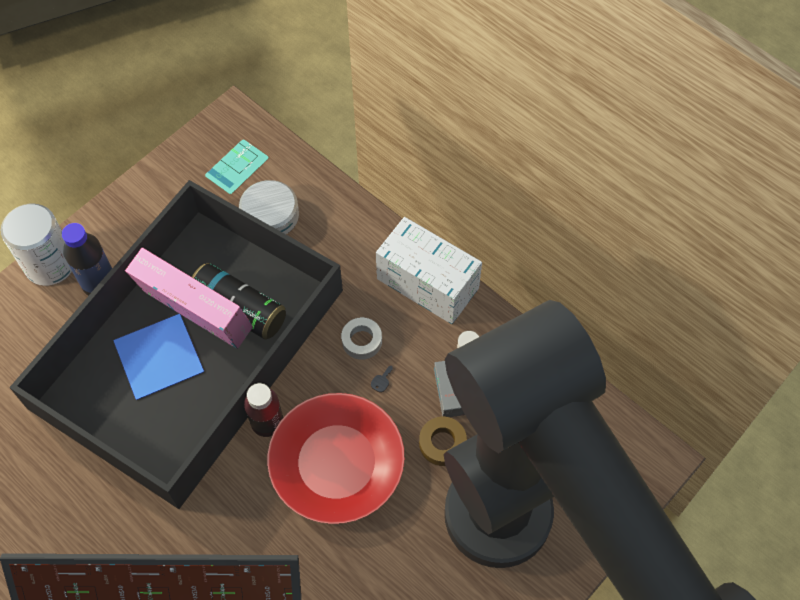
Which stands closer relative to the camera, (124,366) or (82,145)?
(124,366)

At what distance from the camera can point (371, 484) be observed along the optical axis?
1.428 metres

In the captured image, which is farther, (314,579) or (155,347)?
(155,347)

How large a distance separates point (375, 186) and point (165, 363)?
0.897 meters

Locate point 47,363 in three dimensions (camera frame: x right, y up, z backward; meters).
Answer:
(-0.469, -0.084, -1.459)

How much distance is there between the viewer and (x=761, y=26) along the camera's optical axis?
9.757 feet

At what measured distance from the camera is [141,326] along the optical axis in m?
1.539

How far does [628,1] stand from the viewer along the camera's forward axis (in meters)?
1.361

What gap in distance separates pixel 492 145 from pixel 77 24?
1621mm

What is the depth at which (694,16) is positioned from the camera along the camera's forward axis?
4.290 ft

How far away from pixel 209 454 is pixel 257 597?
0.243 m

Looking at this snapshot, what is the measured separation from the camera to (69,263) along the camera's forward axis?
148.4 cm

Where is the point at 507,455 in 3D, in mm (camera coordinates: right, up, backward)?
(109, -158, -1115)

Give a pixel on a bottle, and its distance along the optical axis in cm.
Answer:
(263,410), 140.0 cm

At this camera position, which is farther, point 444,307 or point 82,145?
point 82,145

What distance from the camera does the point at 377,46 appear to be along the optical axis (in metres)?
1.888

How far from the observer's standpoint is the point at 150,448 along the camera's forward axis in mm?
1456

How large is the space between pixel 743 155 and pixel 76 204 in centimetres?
181.1

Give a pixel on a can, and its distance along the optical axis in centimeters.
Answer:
[36,243], 147.8 centimeters
